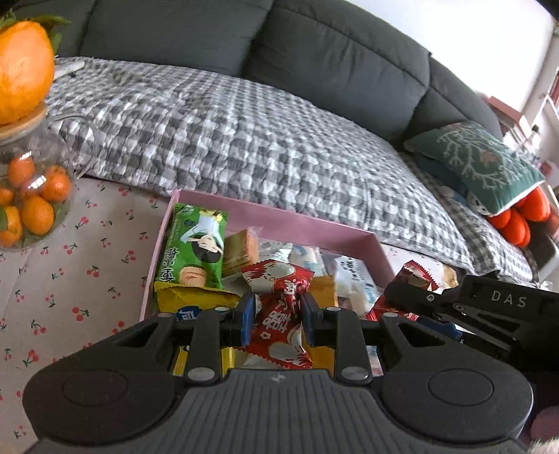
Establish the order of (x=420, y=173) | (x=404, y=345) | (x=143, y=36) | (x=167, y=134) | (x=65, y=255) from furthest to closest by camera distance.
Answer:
(x=420, y=173)
(x=143, y=36)
(x=167, y=134)
(x=65, y=255)
(x=404, y=345)

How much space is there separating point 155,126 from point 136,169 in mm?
61

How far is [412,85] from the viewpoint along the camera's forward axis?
672 millimetres

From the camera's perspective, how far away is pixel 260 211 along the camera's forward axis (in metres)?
0.272

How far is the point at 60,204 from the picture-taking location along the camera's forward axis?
0.641ft

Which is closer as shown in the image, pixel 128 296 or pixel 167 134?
pixel 128 296

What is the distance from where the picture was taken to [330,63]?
599 millimetres

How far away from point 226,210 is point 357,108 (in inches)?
23.92

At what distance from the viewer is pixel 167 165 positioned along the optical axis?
10.44 inches

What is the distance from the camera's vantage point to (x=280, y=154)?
0.323 meters

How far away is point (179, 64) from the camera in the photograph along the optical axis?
21.97 inches

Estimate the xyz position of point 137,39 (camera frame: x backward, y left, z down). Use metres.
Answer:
(-0.491, 0.390, -0.554)

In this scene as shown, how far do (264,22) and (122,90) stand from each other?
52.3 centimetres

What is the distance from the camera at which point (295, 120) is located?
0.477 m

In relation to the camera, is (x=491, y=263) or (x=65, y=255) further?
(x=491, y=263)

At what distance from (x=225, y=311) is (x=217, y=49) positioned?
2.395 ft

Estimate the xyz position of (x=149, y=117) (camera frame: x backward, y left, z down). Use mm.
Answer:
(-274, 159, -151)

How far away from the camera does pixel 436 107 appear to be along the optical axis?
28.13 inches

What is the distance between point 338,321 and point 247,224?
0.203m

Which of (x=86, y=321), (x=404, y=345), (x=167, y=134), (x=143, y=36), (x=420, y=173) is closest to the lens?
(x=404, y=345)

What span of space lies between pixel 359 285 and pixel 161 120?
0.300m

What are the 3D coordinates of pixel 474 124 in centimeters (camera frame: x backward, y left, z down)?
(-67.6, -72.2, -40.9)

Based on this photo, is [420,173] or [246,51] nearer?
[246,51]
